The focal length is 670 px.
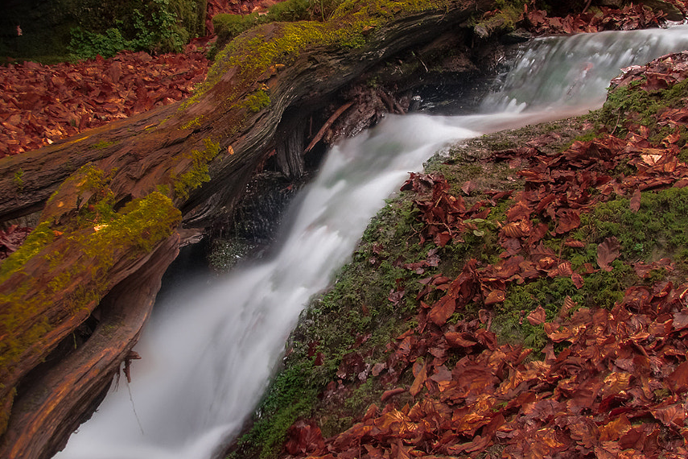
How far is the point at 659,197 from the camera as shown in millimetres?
4135

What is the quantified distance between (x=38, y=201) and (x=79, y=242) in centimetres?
71

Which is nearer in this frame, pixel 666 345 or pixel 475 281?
pixel 666 345

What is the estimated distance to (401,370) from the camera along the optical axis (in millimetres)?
4151

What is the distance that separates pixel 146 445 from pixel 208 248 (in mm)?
1688

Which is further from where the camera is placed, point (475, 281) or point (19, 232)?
point (19, 232)

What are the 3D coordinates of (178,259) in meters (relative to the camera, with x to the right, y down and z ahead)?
(-1.44, 0.25, 5.90)

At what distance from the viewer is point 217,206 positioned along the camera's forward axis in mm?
5068

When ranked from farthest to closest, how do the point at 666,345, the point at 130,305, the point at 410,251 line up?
the point at 410,251 > the point at 130,305 > the point at 666,345

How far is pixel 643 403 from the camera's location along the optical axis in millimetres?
2941

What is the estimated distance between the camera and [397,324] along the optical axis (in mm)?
4521

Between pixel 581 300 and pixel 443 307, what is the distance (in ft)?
2.69

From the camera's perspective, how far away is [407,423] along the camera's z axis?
3.63 m

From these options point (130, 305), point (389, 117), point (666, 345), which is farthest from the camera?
point (389, 117)

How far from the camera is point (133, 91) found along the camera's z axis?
717cm

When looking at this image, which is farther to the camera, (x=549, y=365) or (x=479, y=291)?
(x=479, y=291)

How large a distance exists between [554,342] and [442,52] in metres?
5.11

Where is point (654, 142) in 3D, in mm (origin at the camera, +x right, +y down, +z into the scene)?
(2315, -660, 4973)

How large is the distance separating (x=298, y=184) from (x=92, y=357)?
3384 millimetres

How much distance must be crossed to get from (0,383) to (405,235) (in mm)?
2950

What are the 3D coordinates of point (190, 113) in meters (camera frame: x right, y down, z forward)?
(-1.10, -0.84, 4.76)

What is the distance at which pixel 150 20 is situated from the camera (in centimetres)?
861

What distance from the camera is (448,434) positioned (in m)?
3.38
